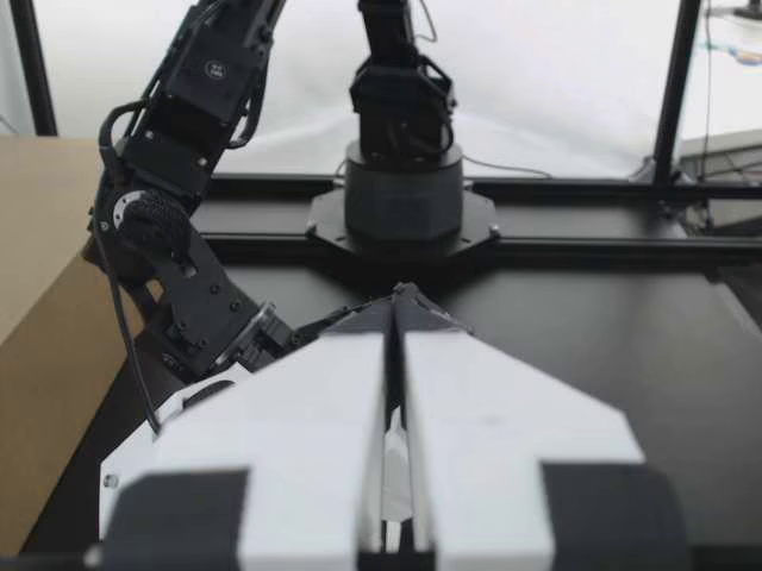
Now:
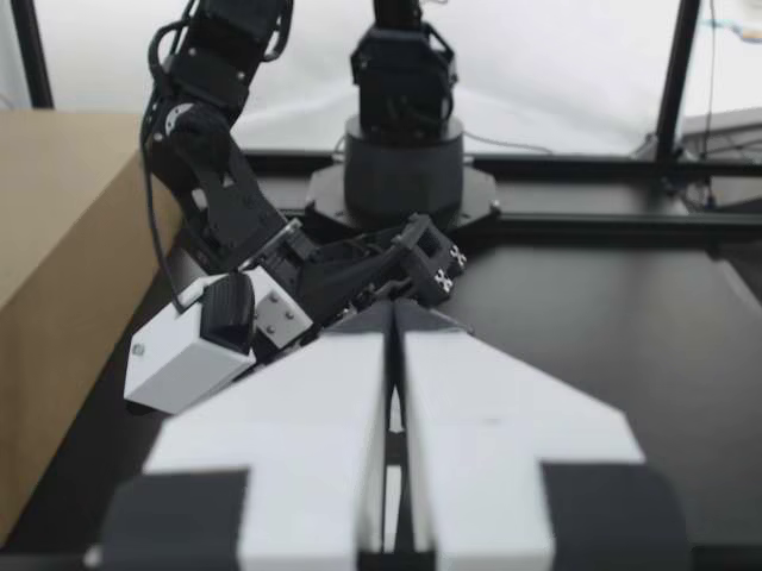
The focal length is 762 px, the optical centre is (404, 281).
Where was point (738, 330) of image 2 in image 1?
[736, 353]
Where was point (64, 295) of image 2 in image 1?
[67, 323]
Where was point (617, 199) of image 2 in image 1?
[615, 222]
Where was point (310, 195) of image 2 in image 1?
[311, 220]
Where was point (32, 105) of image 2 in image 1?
[36, 132]
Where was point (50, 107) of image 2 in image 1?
[54, 135]
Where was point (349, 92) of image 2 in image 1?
[350, 117]
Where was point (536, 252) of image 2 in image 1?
[535, 276]
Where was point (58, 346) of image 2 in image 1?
[61, 374]
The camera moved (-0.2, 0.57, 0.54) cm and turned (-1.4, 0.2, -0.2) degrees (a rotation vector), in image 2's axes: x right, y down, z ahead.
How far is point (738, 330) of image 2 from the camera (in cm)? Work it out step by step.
Same point in image 1: (736, 353)
Lens distortion: small
Corrected for the turn = (736, 353) rotated by (1.4, -0.2, 0.2) degrees = (732, 335)
Parallax in x = 732 - 738 = -6 px, too small to triangulate
Estimated depth: about 62.3 cm
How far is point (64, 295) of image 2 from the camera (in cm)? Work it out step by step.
Same point in image 1: (67, 323)
Lens distortion: small
Corrected for the turn = (67, 323) rotated by (1.4, -0.2, 0.2) degrees = (64, 303)
Parallax in y = 303 - 295 = 8 px, too small to triangulate
Estimated depth: about 49.5 cm
